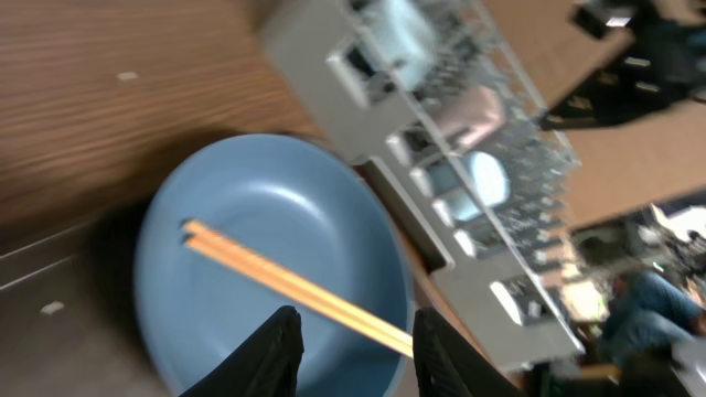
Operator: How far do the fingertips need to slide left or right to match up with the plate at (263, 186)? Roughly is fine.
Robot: left by 7 cm
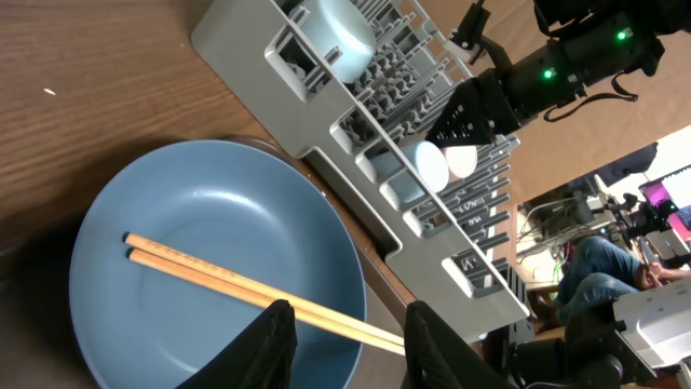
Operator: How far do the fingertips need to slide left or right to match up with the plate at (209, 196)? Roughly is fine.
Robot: left by 11 cm
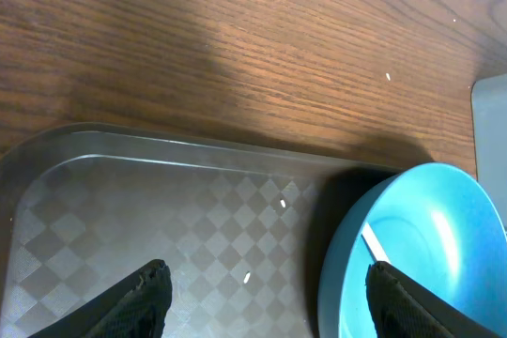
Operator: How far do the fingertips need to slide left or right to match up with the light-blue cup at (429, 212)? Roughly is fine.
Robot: right by 15 cm
